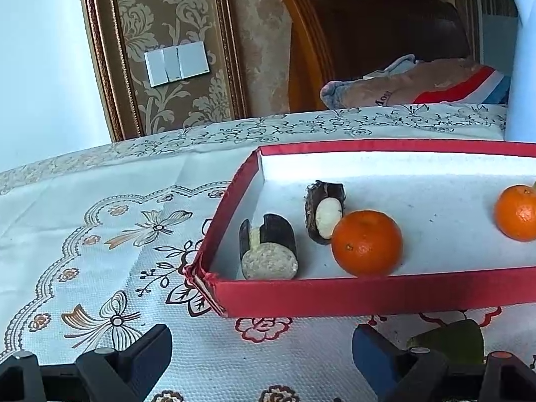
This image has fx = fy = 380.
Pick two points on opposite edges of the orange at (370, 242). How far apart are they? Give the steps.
Physical span: about 4.3 cm
Edges: (331, 244), (402, 242)
Span in the image = sqrt((402 - 331)^2 + (244 - 242)^2) = 71 px
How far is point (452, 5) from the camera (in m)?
1.98
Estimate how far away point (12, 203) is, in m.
0.42
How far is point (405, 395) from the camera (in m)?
0.07
